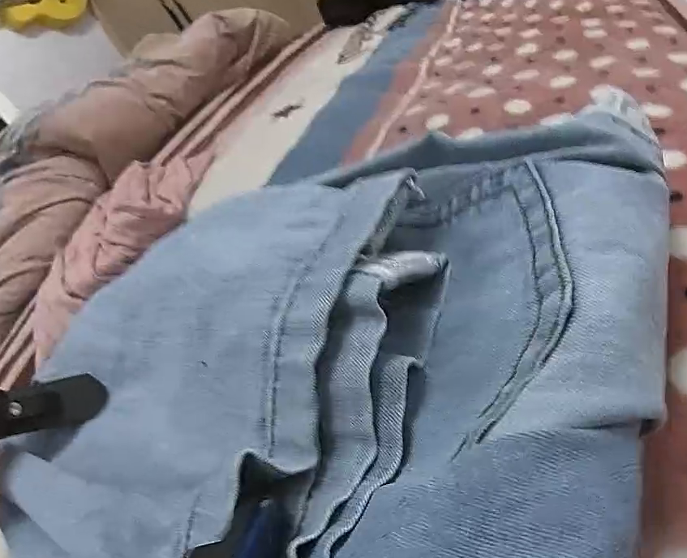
[request] For this photo, is point (660,38) or point (6,285) closer to the camera?
[reply] point (660,38)
[request] The pants @ (479,342) is it farther from camera than the pink duvet @ (92,186)? Yes or no?
[reply] no
[request] Let me know the depth of point (103,142). Measure in centimeters.
[reply] 87.0 cm
[request] In this picture, how far from the camera is point (157,27) in centimeters?
[reply] 203.2 cm
